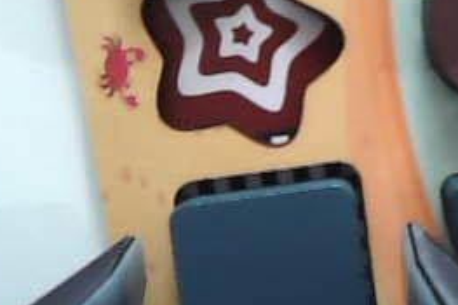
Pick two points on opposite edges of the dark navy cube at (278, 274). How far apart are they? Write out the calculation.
True span ~ 3.4 cm
Opposite edges: (176, 288), (369, 263)
Span in pixels = sqrt((369 - 176)**2 + (288 - 263)**2) = 195 px
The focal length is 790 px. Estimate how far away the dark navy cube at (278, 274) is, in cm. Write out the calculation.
Depth = focal length * true span / span in pixels = 790 * 3.4 / 195 = 13.8 cm
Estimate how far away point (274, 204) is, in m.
0.14
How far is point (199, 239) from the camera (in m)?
0.14
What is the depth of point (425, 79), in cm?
13.9
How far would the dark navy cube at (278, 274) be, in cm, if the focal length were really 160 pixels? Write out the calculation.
Depth = focal length * true span / span in pixels = 160 * 3.4 / 195 = 2.8 cm
